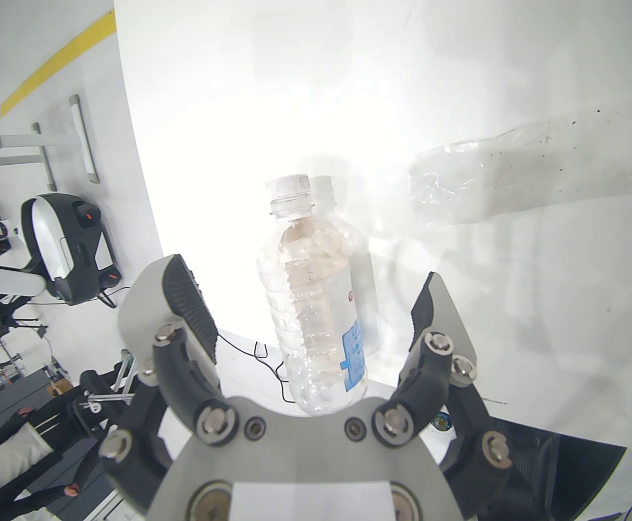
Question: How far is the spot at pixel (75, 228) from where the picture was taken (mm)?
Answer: ~1296 mm.

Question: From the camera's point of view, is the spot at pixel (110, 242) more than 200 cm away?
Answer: No.

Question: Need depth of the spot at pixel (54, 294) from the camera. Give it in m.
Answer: ~1.368 m.

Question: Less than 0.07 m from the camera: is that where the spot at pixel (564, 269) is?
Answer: No.

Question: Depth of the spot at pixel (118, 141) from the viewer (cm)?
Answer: ~113.8 cm.

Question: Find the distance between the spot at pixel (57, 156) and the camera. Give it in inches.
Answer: ~55.7 in.

